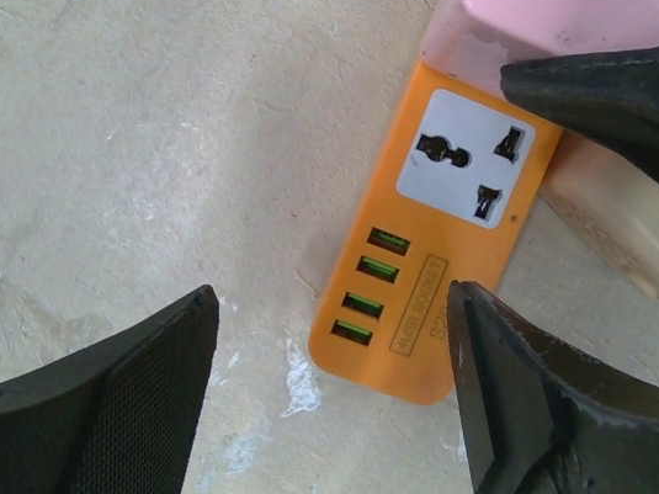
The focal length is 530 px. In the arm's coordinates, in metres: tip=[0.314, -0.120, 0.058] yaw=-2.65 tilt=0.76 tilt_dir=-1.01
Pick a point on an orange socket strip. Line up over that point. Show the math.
Orange socket strip: at (450, 197)
Spot straight below the gripper: (346, 276)
Error right in the picture ≈ 0.031 m
Error up in the picture ≈ 0.026 m
Picture right, in the arm's axes = (cos(yaw), sin(yaw)) = (cos(-2.65), sin(-2.65)) = (-0.882, -0.472)
Picture up, in the arm's axes = (-sin(yaw), cos(yaw)) = (0.472, -0.882)
Move = error right · picture right + error up · picture up = 0.031 · (-0.882, -0.472) + 0.026 · (0.472, -0.882) = (-0.015, -0.038) m
New position = tip + move = (0.314, -0.120) + (-0.015, -0.038) = (0.299, -0.158) m
Length of the move = √((-0.015)² + (-0.038)²) = 0.041 m
Lined up to begin with (within 0.02 m)? 0.041 ≥ 0.02, so no
